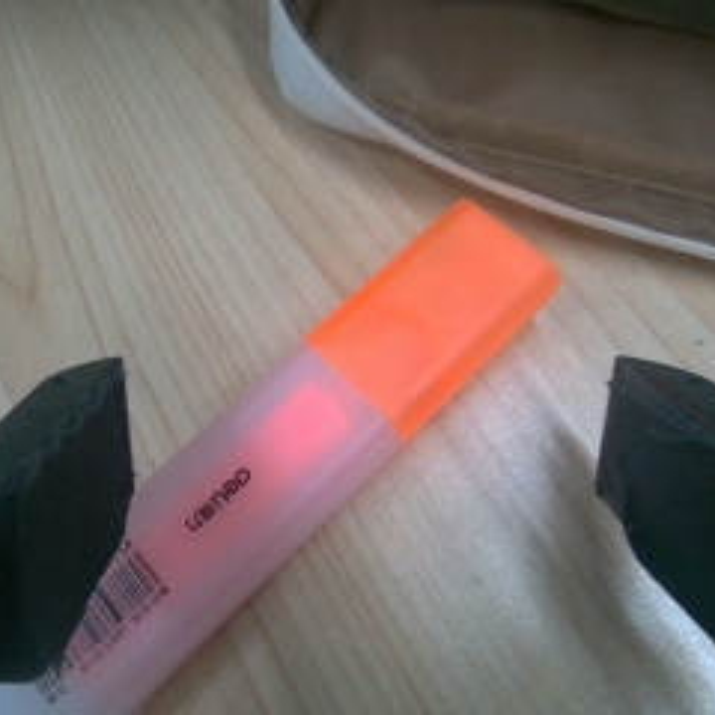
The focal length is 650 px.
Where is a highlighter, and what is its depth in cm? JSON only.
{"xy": [236, 499], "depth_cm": 10.0}
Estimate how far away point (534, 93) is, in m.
0.13
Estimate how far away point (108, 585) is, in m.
0.10
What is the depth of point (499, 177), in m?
0.12
